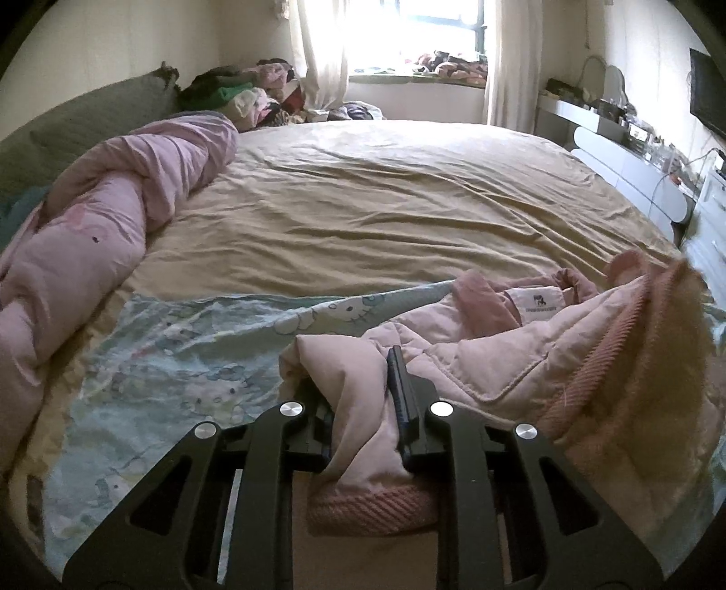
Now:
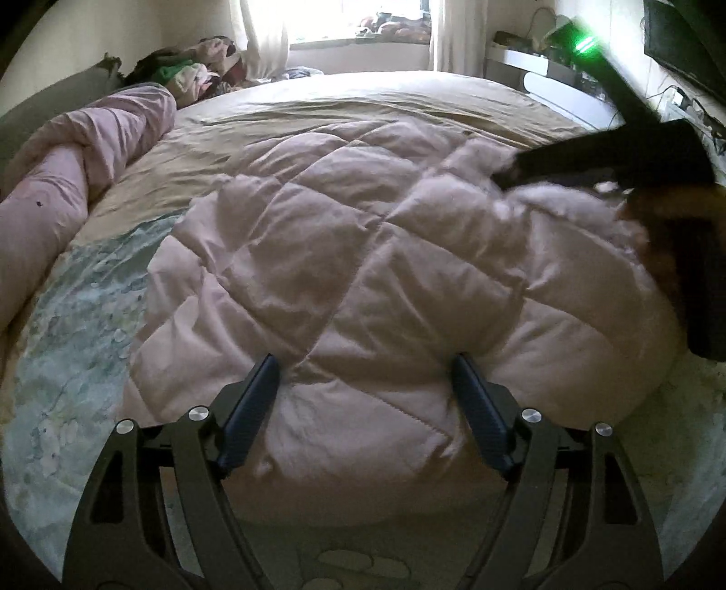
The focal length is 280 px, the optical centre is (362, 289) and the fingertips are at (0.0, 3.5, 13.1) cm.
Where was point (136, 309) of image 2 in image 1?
[229, 402]
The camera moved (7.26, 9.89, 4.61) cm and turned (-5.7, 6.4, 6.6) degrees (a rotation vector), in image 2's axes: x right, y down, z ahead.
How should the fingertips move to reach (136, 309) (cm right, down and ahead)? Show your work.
In image 1: (229, 402)
Lens distortion: too large to triangulate
Estimated depth ≈ 22.3 cm
Right of the camera ≈ -23.9 cm
Down from the camera ≈ 2.1 cm
Offset = (right, down, depth) - fingertips = (-23.9, 2.1, 22.3) - (0.0, 3.5, 13.1) = (-23.9, -1.4, 9.2) cm
Between the fingers? no
